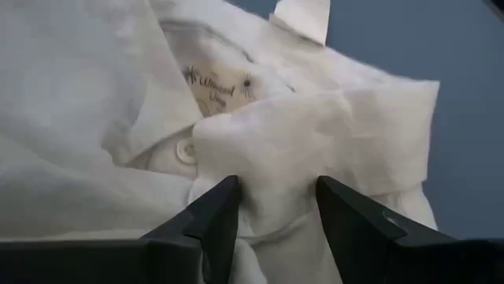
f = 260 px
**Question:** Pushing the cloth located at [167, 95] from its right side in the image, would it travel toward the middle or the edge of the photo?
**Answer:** the edge

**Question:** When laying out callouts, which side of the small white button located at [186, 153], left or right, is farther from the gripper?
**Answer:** left

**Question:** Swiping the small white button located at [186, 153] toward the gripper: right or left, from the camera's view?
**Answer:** right

